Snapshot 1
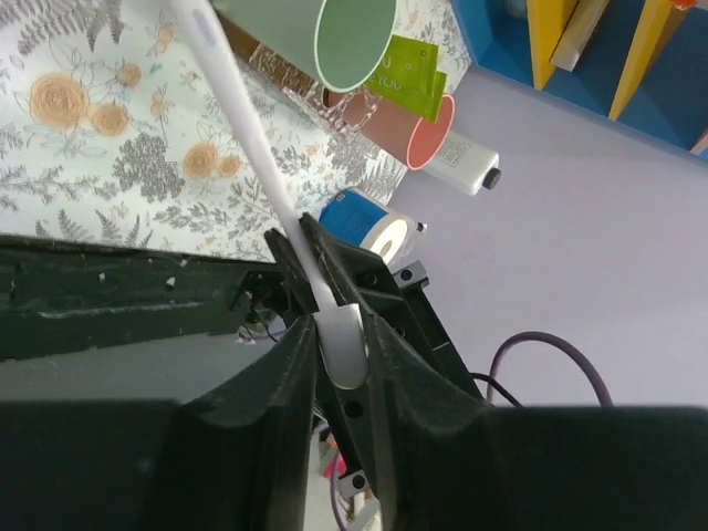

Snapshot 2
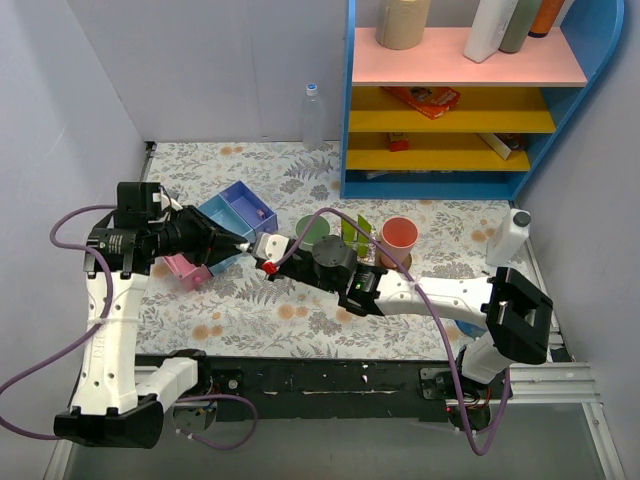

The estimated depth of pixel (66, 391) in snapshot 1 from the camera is 19.1 inches.
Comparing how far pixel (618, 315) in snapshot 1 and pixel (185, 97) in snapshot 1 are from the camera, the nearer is pixel (185, 97) in snapshot 1.
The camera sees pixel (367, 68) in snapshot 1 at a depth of 12.9 inches.
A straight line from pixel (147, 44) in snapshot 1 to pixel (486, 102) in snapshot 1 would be 27.1 inches long.
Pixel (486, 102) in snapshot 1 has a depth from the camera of 33.6 inches.
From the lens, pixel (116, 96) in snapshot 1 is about 13.6 inches away.
